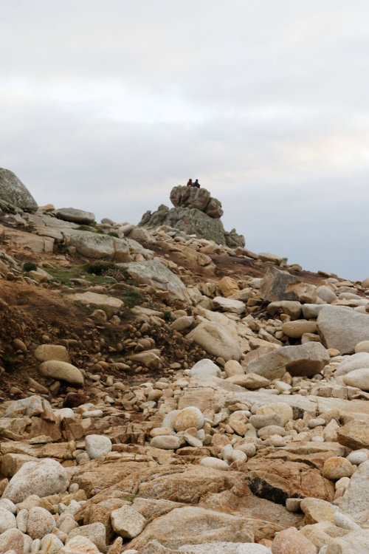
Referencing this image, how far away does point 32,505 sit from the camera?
4.51m

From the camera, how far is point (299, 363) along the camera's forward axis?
10242mm

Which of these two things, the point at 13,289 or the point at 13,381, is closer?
the point at 13,381

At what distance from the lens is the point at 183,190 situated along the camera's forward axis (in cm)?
4438

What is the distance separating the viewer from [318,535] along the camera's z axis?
3.65m

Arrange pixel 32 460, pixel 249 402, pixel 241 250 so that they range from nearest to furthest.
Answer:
pixel 32 460 → pixel 249 402 → pixel 241 250

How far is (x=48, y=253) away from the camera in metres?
17.4

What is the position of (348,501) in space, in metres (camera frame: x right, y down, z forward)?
(1.61, 2.20, 4.59)

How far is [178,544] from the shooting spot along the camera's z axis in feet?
11.9

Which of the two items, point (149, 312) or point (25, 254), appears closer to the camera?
point (149, 312)

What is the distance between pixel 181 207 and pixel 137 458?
3806 centimetres

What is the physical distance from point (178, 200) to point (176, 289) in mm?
29615

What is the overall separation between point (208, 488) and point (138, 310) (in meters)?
8.54

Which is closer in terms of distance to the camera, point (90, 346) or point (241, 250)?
point (90, 346)

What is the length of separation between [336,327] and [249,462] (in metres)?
9.22

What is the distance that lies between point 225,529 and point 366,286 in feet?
87.7

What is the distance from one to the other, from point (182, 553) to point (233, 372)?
25.0 feet

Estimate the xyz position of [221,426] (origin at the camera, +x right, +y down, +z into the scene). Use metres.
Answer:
(0.56, 2.26, 7.09)

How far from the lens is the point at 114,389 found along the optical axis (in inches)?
376

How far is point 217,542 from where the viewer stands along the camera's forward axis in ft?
11.8

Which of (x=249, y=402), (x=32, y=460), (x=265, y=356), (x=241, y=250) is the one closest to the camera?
(x=32, y=460)

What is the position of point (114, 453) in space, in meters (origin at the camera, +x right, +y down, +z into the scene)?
(-0.90, 2.27, 6.04)

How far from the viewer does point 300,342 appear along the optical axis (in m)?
15.1
